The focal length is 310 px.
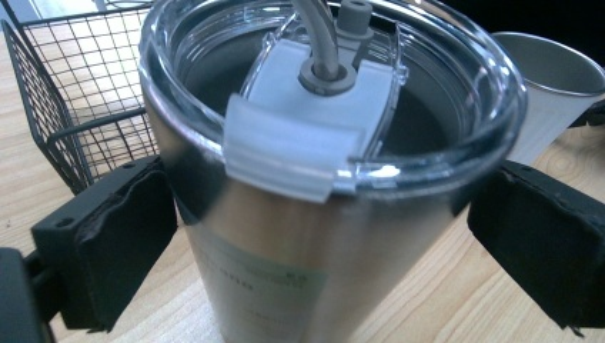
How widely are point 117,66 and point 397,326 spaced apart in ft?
1.198

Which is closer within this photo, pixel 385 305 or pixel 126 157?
pixel 385 305

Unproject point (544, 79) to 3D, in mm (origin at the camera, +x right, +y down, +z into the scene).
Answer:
(201, -77, 256)

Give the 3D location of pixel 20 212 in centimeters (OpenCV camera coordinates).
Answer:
(-19.5, 2.8, 21.3)

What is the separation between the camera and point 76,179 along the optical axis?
17.4 centimetres

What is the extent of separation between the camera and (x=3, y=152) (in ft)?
0.806

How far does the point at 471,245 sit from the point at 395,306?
0.083 metres

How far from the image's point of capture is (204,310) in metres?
0.183

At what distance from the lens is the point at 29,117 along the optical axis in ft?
0.512

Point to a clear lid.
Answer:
[314, 79]

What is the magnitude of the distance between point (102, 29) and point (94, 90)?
14.2 cm

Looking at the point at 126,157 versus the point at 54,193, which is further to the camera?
the point at 126,157

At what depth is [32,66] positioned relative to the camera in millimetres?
221

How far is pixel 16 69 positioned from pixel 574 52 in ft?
1.276

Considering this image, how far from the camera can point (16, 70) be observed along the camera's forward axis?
0.181 meters

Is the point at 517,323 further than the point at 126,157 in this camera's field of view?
No

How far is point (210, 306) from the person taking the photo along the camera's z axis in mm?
185

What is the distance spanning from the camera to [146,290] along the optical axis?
0.187m
